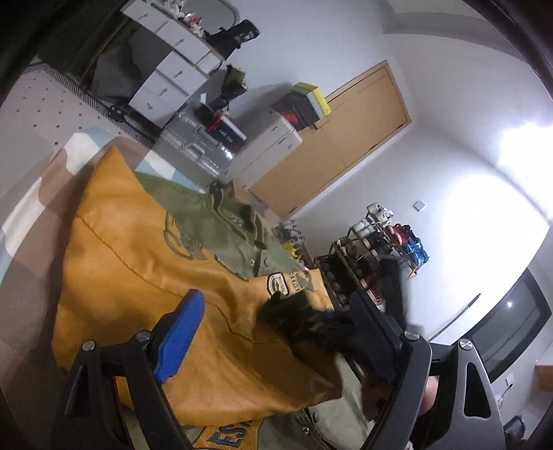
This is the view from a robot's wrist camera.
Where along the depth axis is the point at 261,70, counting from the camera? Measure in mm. ~1382 mm
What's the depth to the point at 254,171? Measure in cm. ~150.9 cm
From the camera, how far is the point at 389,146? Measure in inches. ~85.5 in
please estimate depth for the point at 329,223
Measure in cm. ~223.0 cm
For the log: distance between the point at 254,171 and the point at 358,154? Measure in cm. ~136.1 cm
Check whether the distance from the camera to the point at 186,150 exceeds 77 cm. yes
